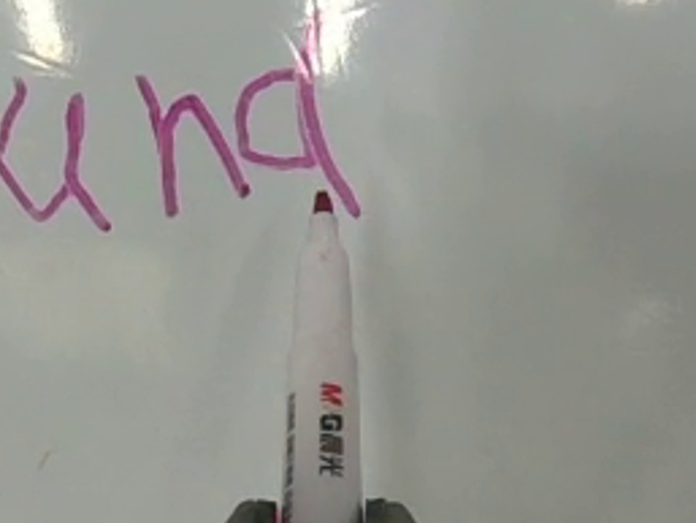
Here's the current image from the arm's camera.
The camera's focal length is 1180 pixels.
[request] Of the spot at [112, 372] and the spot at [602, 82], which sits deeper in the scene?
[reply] spot at [112, 372]
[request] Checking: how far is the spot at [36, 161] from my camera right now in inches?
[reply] 9.1
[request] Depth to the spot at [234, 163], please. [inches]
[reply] 8.9
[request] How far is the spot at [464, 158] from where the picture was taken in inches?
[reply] 8.7
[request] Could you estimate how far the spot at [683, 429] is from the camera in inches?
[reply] 9.3
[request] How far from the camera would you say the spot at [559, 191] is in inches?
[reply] 8.7
